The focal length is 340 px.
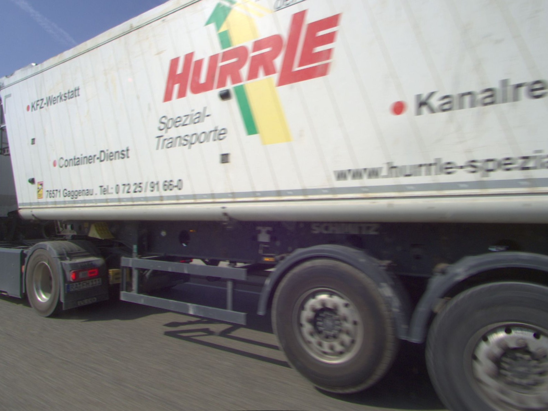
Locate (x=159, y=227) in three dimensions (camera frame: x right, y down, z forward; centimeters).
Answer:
(-159, 29, 463)

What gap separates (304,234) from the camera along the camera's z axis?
314 centimetres

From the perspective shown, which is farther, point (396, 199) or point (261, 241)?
point (261, 241)

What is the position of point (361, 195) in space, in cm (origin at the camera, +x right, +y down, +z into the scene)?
(65, -7, 251)

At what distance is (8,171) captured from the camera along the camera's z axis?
6329mm

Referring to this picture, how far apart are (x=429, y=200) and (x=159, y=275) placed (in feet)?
11.8

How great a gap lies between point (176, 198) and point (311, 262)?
1.57 m

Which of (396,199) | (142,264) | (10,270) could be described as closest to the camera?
(396,199)

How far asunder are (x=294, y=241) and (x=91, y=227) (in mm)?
4469

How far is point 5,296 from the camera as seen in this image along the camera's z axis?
6201mm

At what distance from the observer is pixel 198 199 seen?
11.2 ft

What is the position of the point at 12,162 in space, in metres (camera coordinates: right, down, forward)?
(-5.05, -0.79, 6.40)

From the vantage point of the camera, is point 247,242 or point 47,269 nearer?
point 247,242

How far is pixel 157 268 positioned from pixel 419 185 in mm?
3939

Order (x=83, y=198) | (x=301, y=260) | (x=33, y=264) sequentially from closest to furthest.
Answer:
(x=301, y=260)
(x=83, y=198)
(x=33, y=264)

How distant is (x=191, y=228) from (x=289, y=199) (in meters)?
1.63

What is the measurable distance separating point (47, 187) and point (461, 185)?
5347mm

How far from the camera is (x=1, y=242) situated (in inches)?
244

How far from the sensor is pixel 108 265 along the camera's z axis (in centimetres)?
441

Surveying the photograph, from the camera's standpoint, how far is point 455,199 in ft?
8.55

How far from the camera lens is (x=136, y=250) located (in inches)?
241

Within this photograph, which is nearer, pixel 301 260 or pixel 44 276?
pixel 301 260

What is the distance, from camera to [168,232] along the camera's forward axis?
447 centimetres
